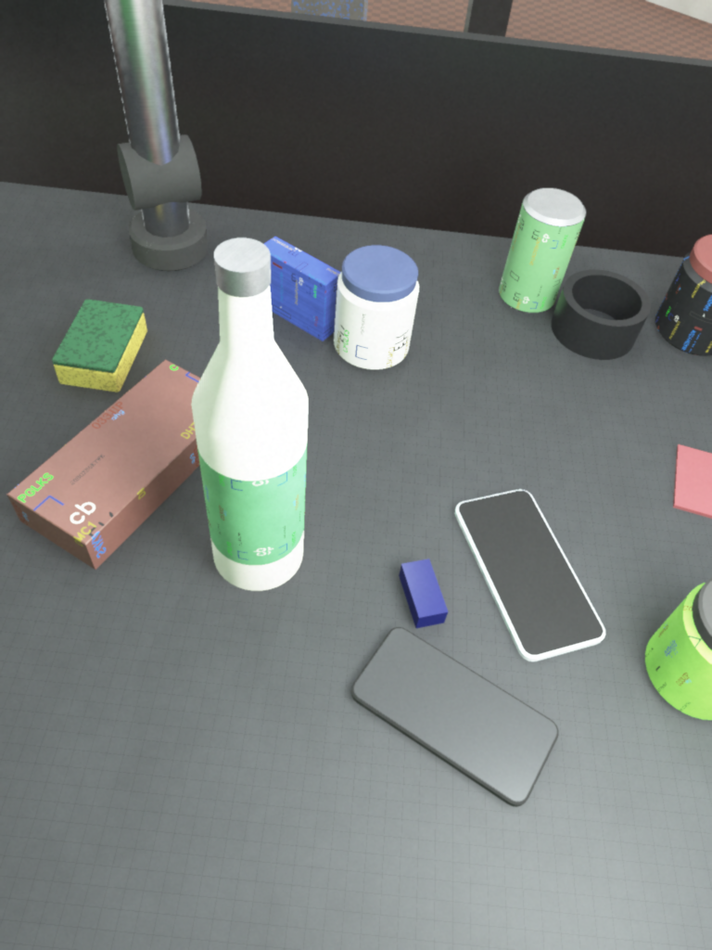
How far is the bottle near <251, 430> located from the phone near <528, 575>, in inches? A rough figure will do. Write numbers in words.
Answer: twelve inches
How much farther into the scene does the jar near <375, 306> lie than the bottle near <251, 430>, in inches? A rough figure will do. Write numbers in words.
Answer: ten inches
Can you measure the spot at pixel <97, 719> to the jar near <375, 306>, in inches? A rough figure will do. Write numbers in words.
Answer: seventeen inches
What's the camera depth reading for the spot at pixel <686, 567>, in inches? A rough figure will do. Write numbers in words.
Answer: twenty-six inches
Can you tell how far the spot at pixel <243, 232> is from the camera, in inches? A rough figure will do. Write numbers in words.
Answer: thirty-six inches
